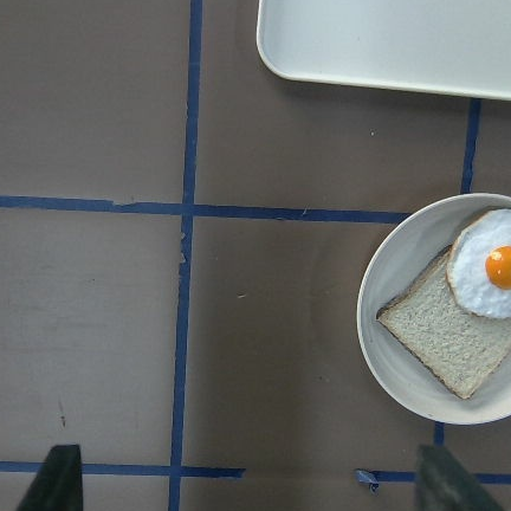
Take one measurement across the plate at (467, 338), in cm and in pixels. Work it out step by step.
True size ≈ 20.1 cm
Edges: (467, 195), (467, 424)
Size in the image = 424 - 195 = 229 px
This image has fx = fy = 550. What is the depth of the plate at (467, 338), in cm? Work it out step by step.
Depth = focal length · true size / size in the image = 550 · 20.1 / 229 = 48.3 cm
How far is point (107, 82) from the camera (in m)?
0.462
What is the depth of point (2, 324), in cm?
48.6
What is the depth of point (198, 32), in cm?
45.9
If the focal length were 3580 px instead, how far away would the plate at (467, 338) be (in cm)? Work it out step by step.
Depth = focal length · true size / size in the image = 3580 · 20.1 / 229 = 314.2 cm
